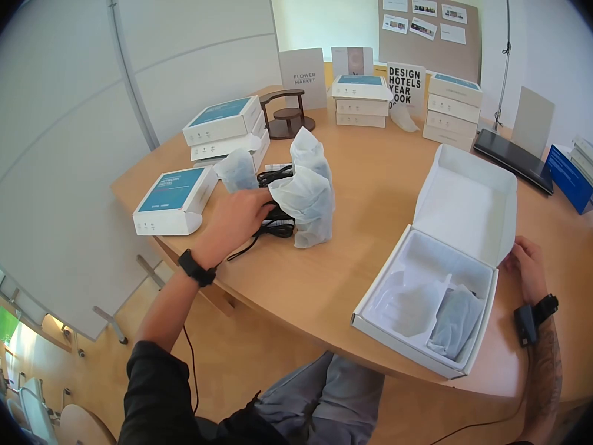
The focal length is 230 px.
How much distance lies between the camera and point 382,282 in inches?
10.86

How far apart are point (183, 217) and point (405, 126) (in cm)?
70.7

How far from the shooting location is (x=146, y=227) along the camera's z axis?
1.481 ft

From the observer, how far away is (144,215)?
17.57 inches

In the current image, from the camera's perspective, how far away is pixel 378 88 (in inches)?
22.49

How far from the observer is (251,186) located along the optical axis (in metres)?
0.423

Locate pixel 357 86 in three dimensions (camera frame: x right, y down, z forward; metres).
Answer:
(0.186, -0.413, 0.586)

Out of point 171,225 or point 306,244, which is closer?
point 306,244

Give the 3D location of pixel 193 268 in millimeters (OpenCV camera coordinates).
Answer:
(-142, 64, 287)

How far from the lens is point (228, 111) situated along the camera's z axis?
0.514 metres

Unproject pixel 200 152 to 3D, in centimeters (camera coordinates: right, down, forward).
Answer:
(-24.9, -17.9, 53.1)

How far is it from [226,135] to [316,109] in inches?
20.04

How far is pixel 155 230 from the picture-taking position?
1.469ft

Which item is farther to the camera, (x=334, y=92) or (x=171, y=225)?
(x=334, y=92)

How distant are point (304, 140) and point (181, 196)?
0.967ft

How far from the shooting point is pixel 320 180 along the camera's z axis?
1.042ft

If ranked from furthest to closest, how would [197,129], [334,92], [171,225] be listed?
[334,92], [197,129], [171,225]

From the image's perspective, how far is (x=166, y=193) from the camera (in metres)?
0.482

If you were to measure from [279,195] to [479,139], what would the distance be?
78.0cm

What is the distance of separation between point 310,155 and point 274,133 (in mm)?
423

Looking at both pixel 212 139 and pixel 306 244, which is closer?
pixel 306 244

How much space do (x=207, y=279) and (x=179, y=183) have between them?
0.304 meters

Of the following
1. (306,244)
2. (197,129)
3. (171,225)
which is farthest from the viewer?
(197,129)
